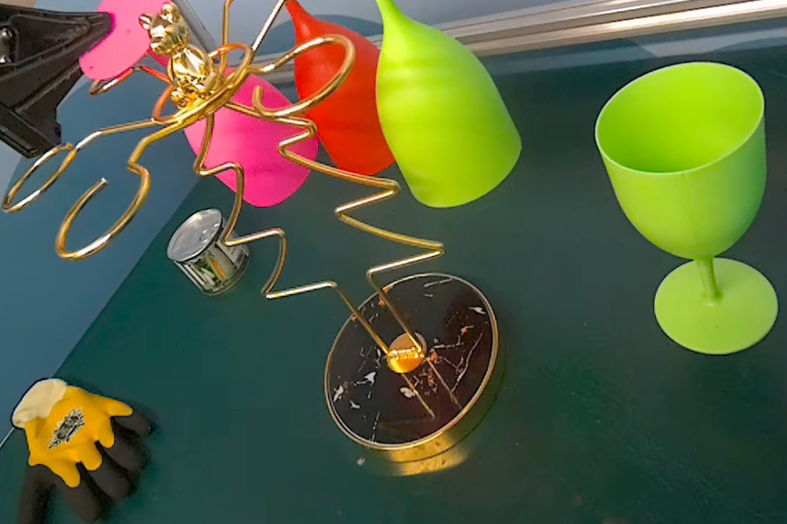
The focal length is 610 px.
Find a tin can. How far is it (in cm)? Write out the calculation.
Position in the image: (198, 253)
Endpoints: (182, 223), (238, 279)
Size in the image = sqrt((238 - 182)^2 + (279 - 223)^2) = 79 px
Physical size: about 9.6 cm
Depth = focal length * physical size / size in the image = 610 * 9.6 / 79 = 74.1 cm
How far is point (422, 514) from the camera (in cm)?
43.2
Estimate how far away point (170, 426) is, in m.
0.621
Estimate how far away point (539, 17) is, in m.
0.633
